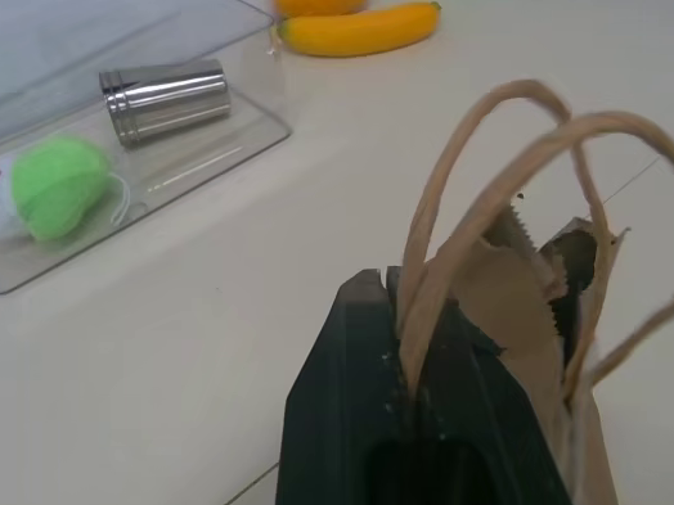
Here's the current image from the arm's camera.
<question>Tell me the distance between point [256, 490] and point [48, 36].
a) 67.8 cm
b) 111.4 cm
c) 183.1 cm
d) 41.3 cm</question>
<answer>d</answer>
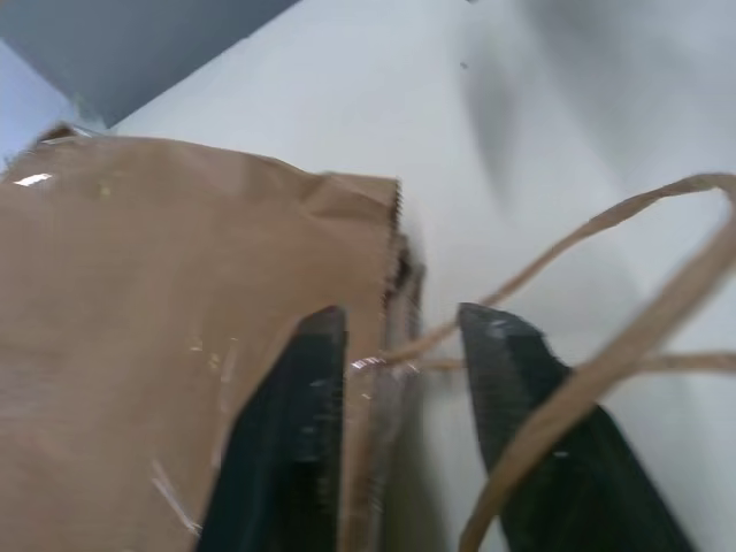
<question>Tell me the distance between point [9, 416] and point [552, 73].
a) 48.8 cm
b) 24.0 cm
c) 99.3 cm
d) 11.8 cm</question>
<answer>b</answer>
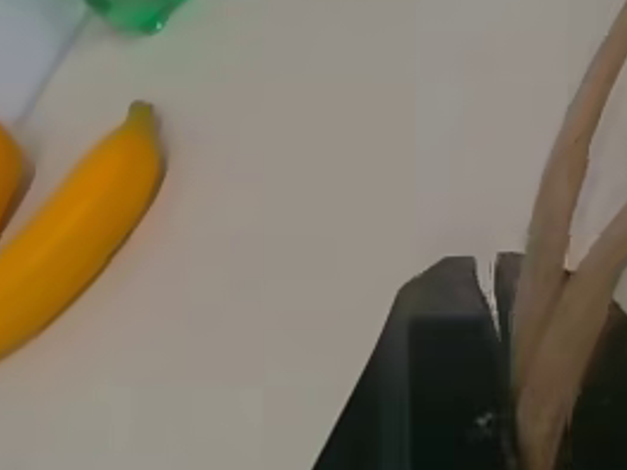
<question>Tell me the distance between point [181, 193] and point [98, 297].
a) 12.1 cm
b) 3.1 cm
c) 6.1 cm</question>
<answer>c</answer>
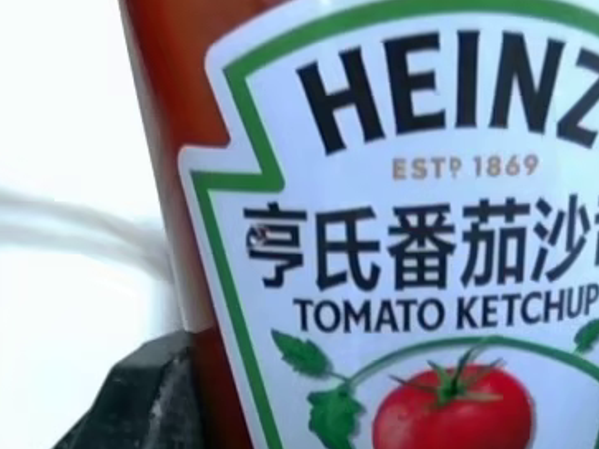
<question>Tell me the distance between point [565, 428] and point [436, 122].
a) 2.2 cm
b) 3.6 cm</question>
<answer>b</answer>
